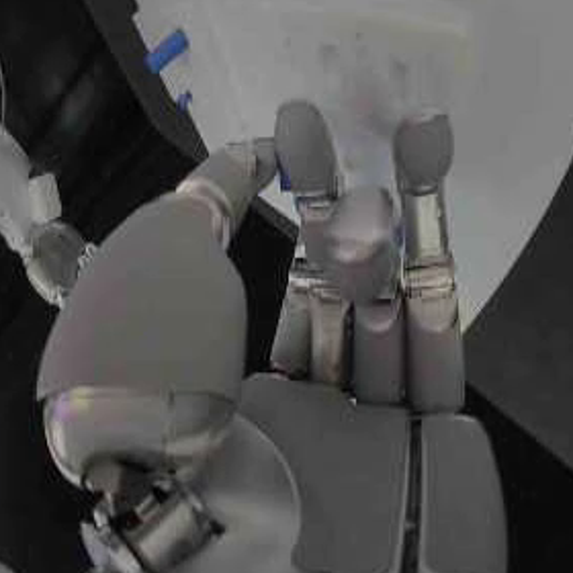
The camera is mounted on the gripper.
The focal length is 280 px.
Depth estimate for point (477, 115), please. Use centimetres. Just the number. 9.0
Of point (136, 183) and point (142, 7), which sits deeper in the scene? point (136, 183)
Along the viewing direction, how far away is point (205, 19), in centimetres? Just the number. 15.8
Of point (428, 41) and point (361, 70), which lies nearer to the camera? point (428, 41)
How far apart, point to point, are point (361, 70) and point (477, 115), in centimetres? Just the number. 5.5
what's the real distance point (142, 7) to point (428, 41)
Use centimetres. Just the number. 31.6
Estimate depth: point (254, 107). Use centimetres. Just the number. 20.6
